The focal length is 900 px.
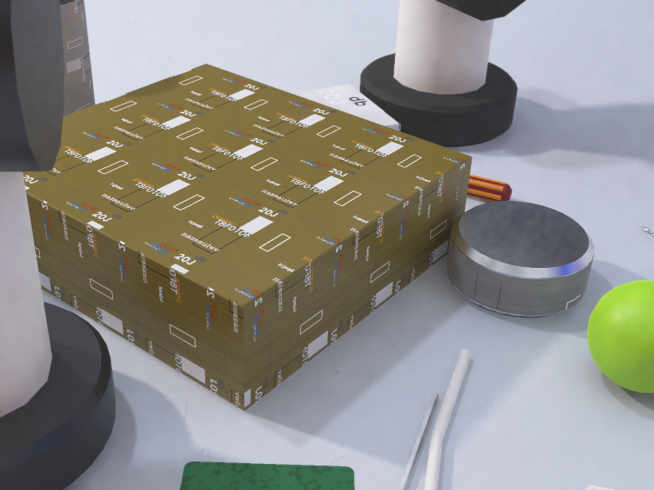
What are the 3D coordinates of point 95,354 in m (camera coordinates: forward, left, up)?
(0.426, 0.110, -0.052)

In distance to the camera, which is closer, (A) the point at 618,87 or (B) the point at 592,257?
(B) the point at 592,257

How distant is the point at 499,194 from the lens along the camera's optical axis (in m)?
0.631

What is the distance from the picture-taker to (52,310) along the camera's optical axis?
45.4cm

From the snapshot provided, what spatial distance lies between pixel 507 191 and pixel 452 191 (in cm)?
9.5

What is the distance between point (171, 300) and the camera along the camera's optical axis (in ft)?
1.469

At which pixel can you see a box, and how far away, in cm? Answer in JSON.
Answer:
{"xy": [237, 223], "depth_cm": 47.5}

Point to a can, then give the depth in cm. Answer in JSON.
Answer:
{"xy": [519, 259], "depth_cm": 51.2}

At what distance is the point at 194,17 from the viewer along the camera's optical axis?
957 mm

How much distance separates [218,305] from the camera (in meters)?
0.424

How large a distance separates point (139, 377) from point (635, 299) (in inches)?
10.08

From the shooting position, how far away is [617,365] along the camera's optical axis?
45.1cm

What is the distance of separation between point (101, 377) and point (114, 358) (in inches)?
2.56

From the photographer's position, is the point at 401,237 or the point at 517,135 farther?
the point at 517,135

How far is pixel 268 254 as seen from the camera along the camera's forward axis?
17.74 inches

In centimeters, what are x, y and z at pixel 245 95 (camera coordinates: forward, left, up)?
(61.9, 5.6, 10.3)

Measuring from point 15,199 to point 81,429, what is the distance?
106mm

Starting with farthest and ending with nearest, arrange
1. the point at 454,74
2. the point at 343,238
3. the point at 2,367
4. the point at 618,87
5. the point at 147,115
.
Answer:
1. the point at 618,87
2. the point at 454,74
3. the point at 147,115
4. the point at 343,238
5. the point at 2,367

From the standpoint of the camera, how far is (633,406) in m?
0.462
